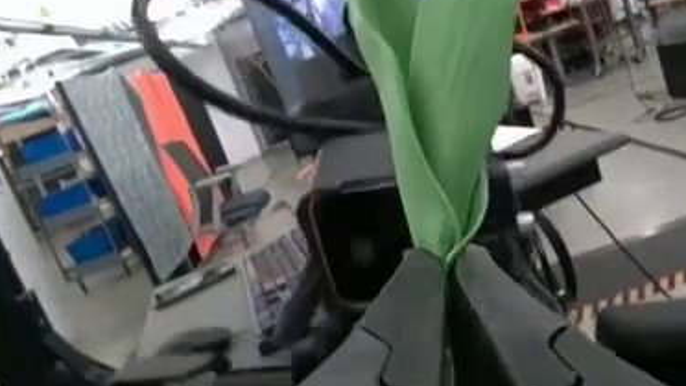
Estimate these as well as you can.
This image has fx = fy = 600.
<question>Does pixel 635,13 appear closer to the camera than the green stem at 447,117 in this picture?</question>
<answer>no</answer>
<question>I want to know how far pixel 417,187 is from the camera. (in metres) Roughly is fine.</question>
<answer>0.11</answer>
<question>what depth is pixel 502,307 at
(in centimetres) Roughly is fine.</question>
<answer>8</answer>
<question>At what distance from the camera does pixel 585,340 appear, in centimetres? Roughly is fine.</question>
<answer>7</answer>
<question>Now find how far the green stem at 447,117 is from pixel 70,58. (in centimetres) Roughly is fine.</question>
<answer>491</answer>
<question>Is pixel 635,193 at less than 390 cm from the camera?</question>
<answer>yes</answer>
